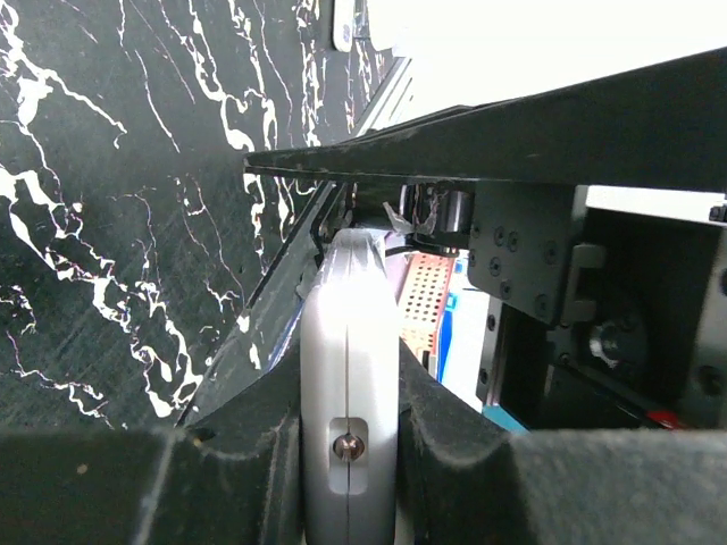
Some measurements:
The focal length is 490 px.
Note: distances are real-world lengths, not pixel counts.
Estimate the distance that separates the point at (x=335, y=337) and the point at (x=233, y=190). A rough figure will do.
Close to 26 centimeters.
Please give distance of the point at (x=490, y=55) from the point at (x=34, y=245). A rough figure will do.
About 64 centimeters apart.
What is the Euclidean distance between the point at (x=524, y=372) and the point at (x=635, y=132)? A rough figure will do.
Roughly 10 centimeters.
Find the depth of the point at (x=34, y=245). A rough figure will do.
19 centimeters from the camera.
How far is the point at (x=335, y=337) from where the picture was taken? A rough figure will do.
It's roughly 8 centimeters from the lens.
